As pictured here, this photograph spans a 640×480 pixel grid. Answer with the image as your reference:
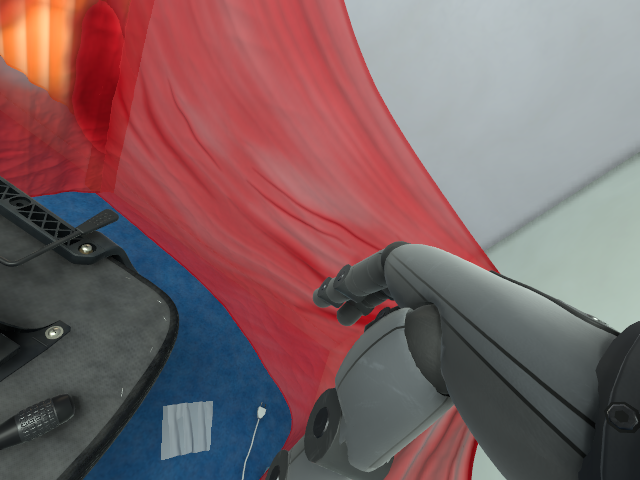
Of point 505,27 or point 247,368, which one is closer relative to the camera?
point 505,27

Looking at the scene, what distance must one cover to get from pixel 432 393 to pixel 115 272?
539mm

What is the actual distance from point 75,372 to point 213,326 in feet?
3.247

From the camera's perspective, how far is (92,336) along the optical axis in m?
0.405

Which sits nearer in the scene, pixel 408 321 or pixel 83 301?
pixel 408 321

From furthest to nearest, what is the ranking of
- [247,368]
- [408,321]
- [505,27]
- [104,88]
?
[247,368], [104,88], [505,27], [408,321]

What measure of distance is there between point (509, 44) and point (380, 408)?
3.227 feet

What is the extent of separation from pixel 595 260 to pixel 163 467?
138.0 cm

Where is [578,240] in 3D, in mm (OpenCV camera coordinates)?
(680, 1, 759)

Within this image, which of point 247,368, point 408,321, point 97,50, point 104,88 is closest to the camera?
point 408,321

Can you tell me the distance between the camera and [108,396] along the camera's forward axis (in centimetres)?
37.6

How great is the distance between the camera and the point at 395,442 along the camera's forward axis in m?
0.082

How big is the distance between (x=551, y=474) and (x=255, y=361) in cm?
142.9

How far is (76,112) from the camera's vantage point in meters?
1.019

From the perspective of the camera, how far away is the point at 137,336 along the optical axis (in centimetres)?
43.6

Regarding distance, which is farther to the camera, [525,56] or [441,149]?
[441,149]

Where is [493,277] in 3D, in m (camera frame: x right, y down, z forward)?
(0.050, 0.011, 0.083)

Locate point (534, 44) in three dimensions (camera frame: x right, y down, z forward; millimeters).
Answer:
(543, -495, 731)

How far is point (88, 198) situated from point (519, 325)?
5.650 feet

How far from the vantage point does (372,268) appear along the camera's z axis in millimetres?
145

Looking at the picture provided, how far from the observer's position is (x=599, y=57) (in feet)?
2.330

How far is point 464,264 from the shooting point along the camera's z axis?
9.4 centimetres

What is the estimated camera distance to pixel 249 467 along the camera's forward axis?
107.6 centimetres
